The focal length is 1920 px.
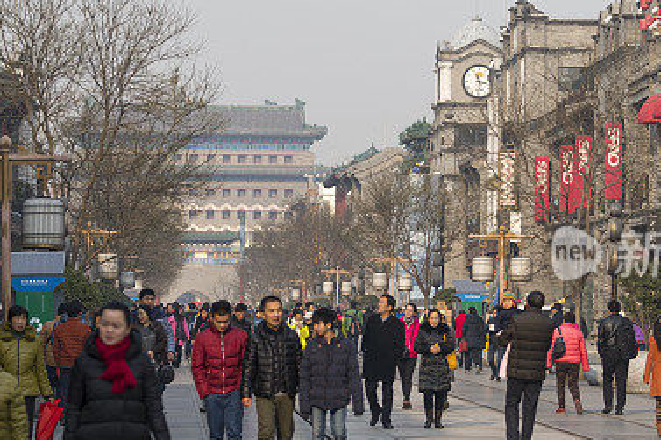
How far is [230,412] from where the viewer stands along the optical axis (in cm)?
1841

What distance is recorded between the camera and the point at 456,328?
2149 inches

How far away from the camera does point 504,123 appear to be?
78946 mm

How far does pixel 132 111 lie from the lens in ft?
176

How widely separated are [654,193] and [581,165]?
8.33 meters

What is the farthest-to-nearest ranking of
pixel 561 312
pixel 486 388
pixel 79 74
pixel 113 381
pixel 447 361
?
1. pixel 79 74
2. pixel 486 388
3. pixel 561 312
4. pixel 447 361
5. pixel 113 381

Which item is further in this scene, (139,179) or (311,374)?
(139,179)

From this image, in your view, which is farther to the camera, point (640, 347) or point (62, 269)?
point (640, 347)

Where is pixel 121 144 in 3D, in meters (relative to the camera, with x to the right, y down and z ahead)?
(-5.99, -2.17, 55.07)

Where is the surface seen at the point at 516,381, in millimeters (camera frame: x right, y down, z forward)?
(2159, 1877, 22475)

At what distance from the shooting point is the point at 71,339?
26.0m

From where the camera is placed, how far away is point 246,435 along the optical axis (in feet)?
87.9

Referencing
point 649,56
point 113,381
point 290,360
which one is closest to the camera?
point 113,381

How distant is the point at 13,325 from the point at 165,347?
44.1 ft

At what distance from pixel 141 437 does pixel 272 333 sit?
7.00 m

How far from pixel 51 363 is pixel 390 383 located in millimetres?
5017

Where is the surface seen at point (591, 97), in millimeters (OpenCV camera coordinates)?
(10218, -4802, 76045)

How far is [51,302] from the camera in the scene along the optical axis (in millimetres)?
42415

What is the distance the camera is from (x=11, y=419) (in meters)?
11.3

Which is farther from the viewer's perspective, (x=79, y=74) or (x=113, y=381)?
(x=79, y=74)

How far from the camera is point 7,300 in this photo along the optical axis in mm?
25418

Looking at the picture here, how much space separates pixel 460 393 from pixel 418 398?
108 inches

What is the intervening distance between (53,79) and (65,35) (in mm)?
1293
